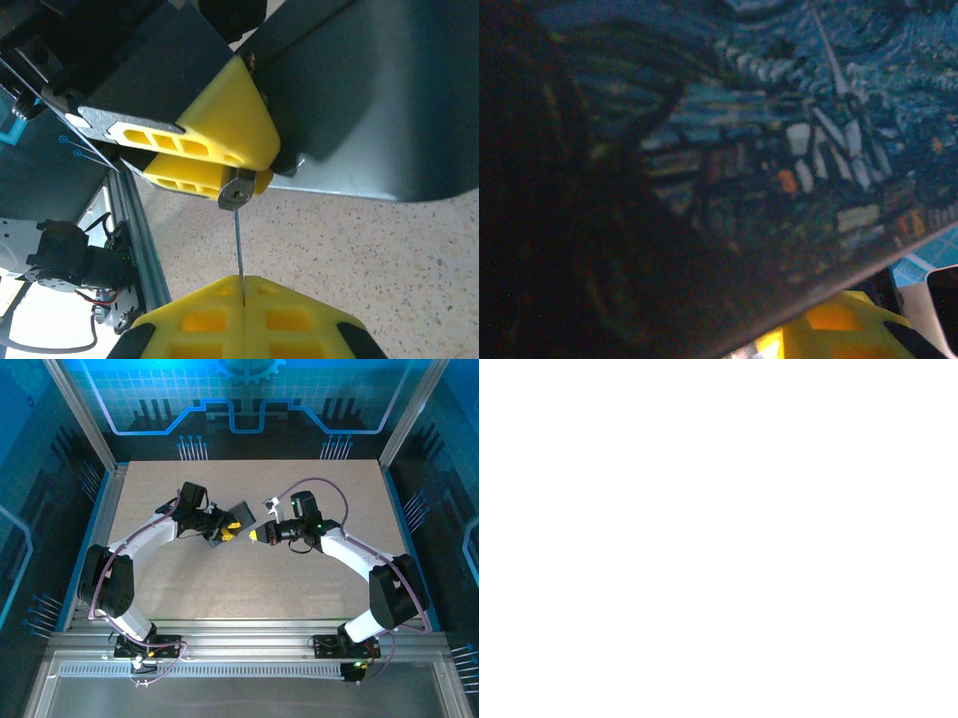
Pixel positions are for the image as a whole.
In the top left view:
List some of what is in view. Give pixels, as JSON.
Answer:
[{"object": "key", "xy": [239, 250]}]

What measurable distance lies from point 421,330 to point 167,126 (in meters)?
0.21

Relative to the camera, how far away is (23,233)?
37.8 cm

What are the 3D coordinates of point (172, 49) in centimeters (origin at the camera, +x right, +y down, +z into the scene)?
(-2.6, -5.0, 11.0)

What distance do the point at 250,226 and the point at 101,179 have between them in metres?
0.54

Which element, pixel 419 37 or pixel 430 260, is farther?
pixel 430 260

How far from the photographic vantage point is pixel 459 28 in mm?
74

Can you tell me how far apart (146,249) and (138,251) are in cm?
2.0

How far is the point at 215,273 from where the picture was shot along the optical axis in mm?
349

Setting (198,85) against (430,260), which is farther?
(430,260)

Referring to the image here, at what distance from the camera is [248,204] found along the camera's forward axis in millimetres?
350

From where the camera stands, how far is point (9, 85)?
0.468 ft

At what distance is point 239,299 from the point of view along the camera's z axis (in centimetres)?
7.3

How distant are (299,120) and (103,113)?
7.4cm

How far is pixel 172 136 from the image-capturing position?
0.11 m

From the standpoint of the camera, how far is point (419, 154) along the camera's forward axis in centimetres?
7.9

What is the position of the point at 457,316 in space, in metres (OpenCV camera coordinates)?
(0.139, 0.086, 0.185)

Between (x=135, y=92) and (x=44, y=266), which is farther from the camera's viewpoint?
(x=44, y=266)
